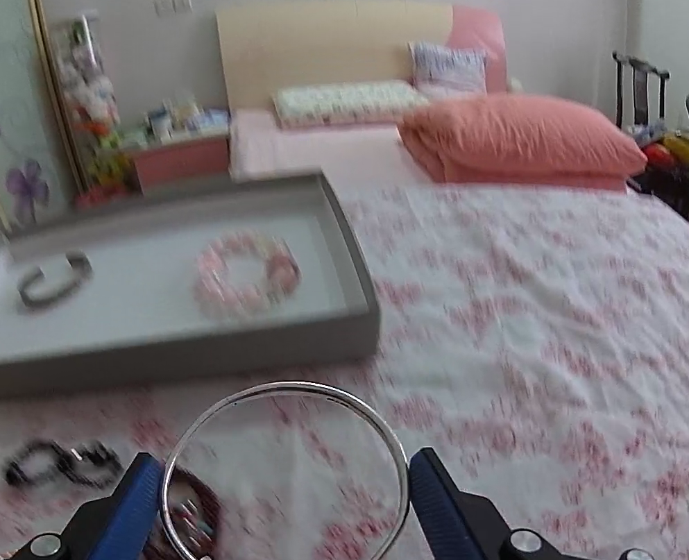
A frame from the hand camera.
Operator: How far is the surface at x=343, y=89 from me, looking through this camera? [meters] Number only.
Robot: 1.910
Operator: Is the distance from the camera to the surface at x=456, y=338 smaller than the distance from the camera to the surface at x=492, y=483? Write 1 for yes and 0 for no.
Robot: 0
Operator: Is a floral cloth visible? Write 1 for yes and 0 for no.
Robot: 1
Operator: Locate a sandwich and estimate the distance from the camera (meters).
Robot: no sandwich in this image
